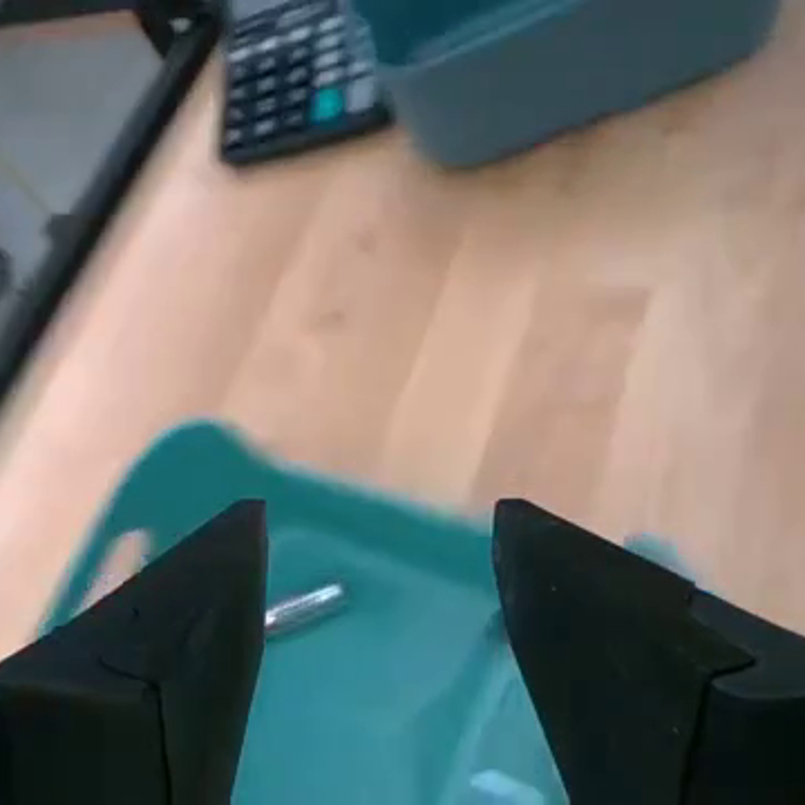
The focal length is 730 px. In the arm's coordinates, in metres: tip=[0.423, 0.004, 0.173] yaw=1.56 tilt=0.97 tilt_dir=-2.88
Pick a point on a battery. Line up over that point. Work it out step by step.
Battery: pixel (302, 604)
Where the gripper would land: (545, 721)
Gap right in the image ≈ -0.089 m
Gap up in the image ≈ 0.048 m
Image right, in the arm's axes = (cos(yaw), sin(yaw)) = (cos(1.56), sin(1.56)) = (0.011, 1.000)
Image up, in the arm's axes = (-sin(yaw), cos(yaw)) = (-1.000, 0.011)
Move = gap right * image right + gap up * image up = -0.089 * (0.011, 1.000) + 0.048 * (-1.000, 0.011) = (-0.049, -0.088) m
Target = tip + move = (0.423, 0.004) + (-0.049, -0.088) = (0.374, -0.084) m
Distance to move = sqrt((-0.049)^2 + (-0.088)^2) = 0.101 m
Lined up before moving (within 0.02 m)? 0.101 >= 0.02, so no
